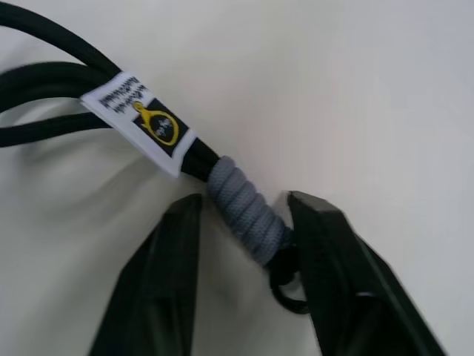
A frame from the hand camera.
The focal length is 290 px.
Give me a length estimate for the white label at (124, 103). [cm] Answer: It's about 2.9 centimeters long.
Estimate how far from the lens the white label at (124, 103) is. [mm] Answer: It's roughly 79 millimeters from the lens.
